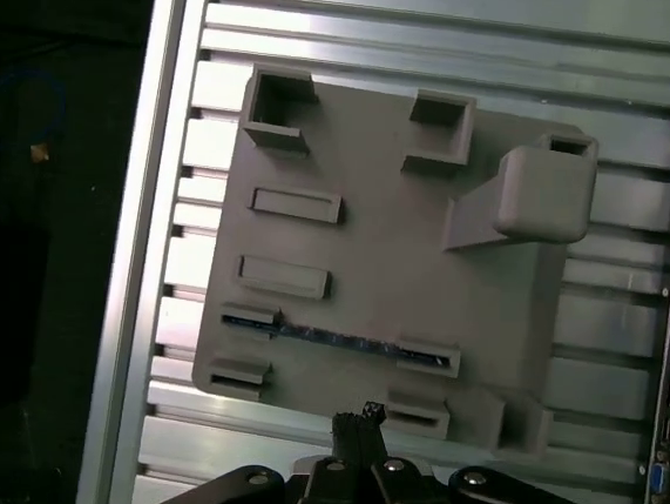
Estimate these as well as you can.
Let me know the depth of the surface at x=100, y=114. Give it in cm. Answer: approximately 115.1 cm
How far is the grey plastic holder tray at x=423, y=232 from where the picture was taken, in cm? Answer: approximately 29.0 cm
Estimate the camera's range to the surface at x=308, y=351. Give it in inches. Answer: approximately 11.5 in
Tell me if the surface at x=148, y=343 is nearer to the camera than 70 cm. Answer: yep
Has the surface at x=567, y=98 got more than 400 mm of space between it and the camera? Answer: nope
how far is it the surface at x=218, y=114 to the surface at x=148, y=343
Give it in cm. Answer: approximately 15.9 cm
